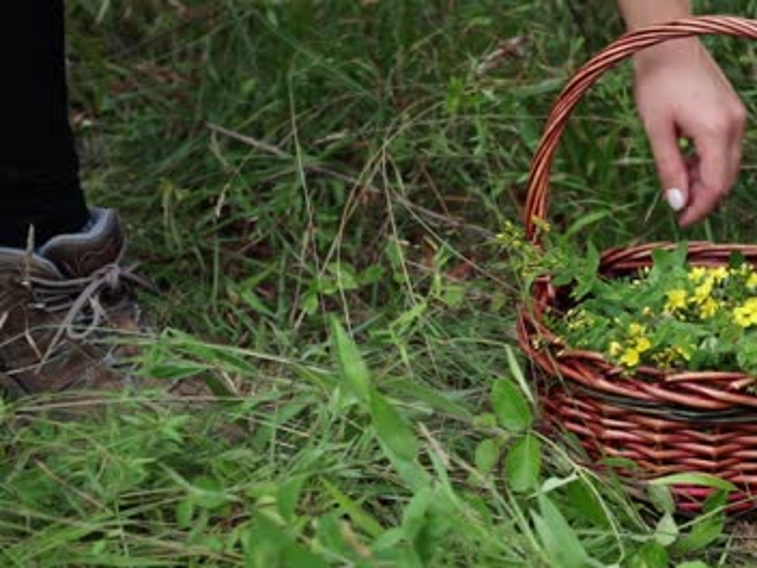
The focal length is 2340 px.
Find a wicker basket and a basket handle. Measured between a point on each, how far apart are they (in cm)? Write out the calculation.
Wicker basket: pixel (695, 396), depth ~ 170.4 cm
Basket handle: pixel (745, 33), depth ~ 178.8 cm
Offset in the image plane ~ 27.7 cm
Depth offset = 178.8 - 170.4 = 8.4 cm
Straight-line distance = sqrt(offset in the image plane**2 + depth offset**2) = sqrt(27.7**2 + 8.4**2) = 28.9 cm
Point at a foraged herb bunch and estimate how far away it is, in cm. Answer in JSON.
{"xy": [710, 308], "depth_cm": 176.5}
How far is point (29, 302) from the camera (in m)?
2.006
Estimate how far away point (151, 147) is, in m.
2.506
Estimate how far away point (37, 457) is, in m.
1.825
